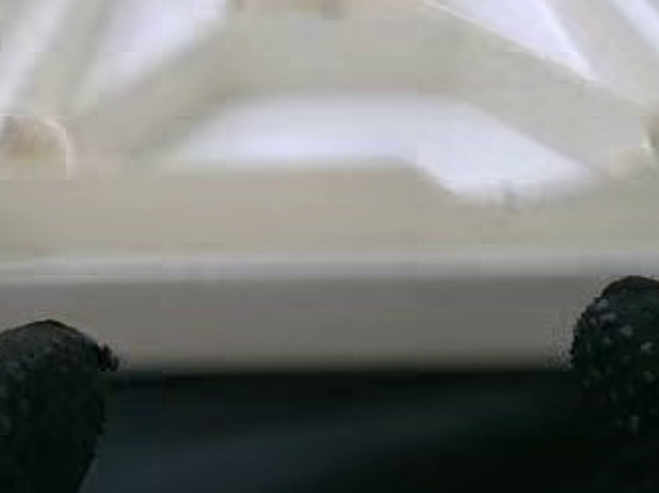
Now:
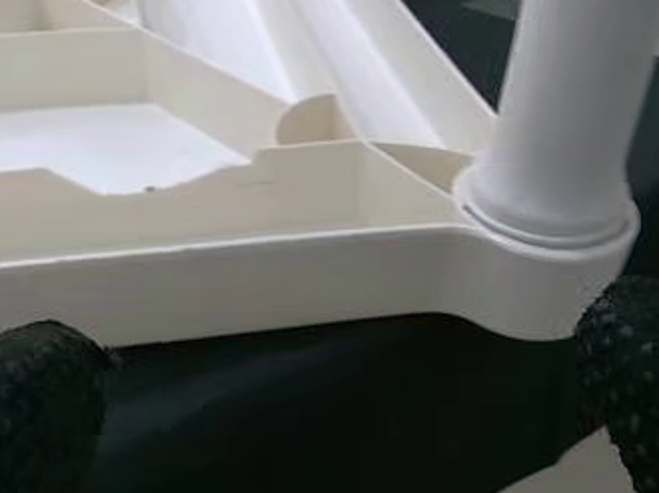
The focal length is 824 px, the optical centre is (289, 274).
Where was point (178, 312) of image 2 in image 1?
[560, 327]
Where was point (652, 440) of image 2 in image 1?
on the gripper
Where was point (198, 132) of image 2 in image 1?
[515, 130]
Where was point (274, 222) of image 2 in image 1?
[637, 236]
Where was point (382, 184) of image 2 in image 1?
out of view
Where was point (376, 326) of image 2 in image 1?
out of view
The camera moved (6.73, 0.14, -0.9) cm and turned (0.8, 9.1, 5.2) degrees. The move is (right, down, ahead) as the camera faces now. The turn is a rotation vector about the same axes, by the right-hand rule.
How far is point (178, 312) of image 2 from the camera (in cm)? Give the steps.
In image 1: (560, 327)
Lens distortion: small
Corrected for the turn = (560, 327) rotated by (-0.8, -9.1, -5.2) degrees = (425, 318)
Shift in x = 425 - 178 = 247 px
Pixels from centre = 425 - 289 = 136 px
Depth = (focal length * move right - pixels from centre * move ahead) / shift = (824 * 6.73 - 136 * (-0.9)) / 247 = (5545.52 - (-122.4)) / 247 = 5667.92 / 247 = 22.9 cm
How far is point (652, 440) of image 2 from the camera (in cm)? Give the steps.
In image 1: it moves with the camera, so can't triangulate
Depth by eye ~ 8.4 cm
